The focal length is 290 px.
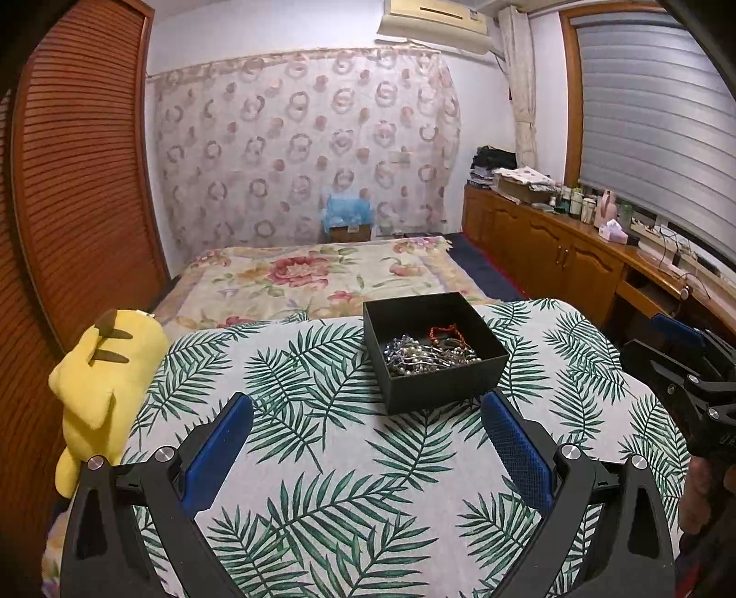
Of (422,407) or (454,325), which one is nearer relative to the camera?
(422,407)

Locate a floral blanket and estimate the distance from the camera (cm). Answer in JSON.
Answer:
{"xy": [313, 275], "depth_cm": 116.4}

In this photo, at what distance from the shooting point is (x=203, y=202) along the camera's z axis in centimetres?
179.6

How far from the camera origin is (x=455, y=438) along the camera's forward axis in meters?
0.239

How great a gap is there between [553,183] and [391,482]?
76.53 inches

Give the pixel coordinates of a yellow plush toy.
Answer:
(105, 383)

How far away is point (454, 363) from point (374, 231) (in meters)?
1.992

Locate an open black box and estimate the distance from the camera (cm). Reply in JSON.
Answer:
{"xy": [442, 385], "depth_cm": 25.4}

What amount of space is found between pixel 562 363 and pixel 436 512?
0.863 ft

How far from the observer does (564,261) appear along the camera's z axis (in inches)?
49.63

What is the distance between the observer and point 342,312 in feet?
2.987

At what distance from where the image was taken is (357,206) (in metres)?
2.043

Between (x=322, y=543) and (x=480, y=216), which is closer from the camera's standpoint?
(x=322, y=543)

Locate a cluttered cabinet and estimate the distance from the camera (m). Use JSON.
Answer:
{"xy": [553, 238], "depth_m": 1.323}

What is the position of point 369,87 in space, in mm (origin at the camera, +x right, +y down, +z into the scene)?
(10, -1537, 1650)

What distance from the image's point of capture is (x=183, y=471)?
0.057m

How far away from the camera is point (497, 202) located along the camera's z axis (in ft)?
5.888

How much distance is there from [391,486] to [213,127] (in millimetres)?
2234

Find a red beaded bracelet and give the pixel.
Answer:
(449, 332)

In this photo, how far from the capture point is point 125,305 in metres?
0.767

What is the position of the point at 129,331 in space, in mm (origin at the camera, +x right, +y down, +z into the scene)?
(-540, 65, 473)

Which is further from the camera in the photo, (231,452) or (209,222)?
(209,222)
